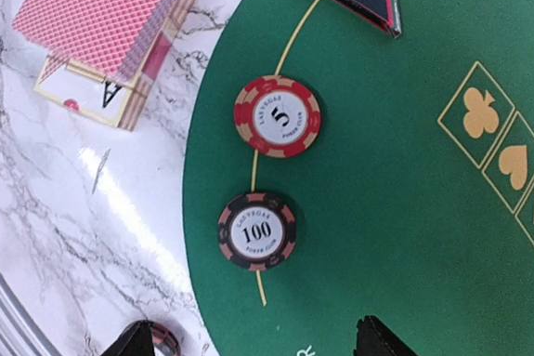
**Question:** How far past the fingertips, in the pointing direction, is the red-backed card deck near (102, 13)?
**Answer:** 9.3 cm.

**Question:** how much do we translate the arm in the plane normal to the approach direction to target the red-backed card deck near (102, 13)
**Answer:** 7.5 cm left, 10.2 cm up.

